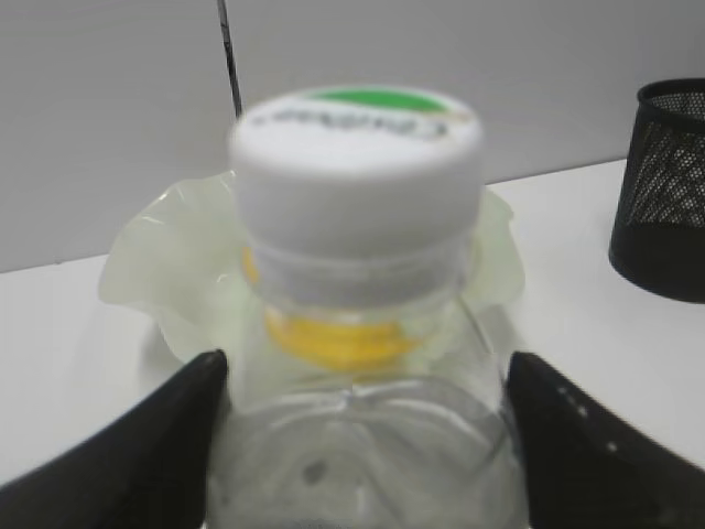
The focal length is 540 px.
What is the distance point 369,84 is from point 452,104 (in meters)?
0.068

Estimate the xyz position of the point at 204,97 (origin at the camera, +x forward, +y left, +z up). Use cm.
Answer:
(34.8, 9.5, 9.5)

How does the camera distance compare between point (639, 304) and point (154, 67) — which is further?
point (154, 67)

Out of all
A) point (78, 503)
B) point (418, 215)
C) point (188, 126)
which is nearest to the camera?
point (78, 503)

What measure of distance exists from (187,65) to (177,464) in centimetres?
29.6

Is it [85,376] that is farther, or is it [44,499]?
[85,376]

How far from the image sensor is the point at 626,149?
475mm

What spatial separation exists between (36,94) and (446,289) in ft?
0.868

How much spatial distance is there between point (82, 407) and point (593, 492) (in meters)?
0.244

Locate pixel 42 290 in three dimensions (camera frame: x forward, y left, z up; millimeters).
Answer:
(342, 194, -28)

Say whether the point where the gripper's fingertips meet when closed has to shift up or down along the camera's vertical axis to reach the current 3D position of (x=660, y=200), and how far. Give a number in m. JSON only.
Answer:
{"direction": "up", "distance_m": 0.060}

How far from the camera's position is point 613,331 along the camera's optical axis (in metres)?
0.284

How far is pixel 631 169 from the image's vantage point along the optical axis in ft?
1.001

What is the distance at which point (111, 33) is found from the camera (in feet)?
1.041

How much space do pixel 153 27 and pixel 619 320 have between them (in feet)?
1.020

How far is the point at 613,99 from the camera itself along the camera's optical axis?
0.446m

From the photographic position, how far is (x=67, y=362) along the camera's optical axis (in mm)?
284

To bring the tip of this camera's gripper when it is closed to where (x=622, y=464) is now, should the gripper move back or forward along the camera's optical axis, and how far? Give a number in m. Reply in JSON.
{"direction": "back", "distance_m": 0.044}

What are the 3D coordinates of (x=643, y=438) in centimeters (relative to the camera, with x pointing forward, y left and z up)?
(8.4, -4.4, -2.9)

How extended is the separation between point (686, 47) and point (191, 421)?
49.7cm

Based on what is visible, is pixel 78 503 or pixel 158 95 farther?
pixel 158 95

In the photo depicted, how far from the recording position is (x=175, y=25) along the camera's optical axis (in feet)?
1.065

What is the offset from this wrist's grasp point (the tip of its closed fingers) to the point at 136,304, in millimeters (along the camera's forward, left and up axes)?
(128, 101, 8)

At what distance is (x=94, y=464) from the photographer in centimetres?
7.5

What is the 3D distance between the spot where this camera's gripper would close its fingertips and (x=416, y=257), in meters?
0.201

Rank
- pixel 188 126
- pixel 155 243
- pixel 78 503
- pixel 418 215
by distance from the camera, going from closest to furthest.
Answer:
pixel 78 503 → pixel 155 243 → pixel 418 215 → pixel 188 126

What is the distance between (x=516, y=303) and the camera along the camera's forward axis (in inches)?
12.09
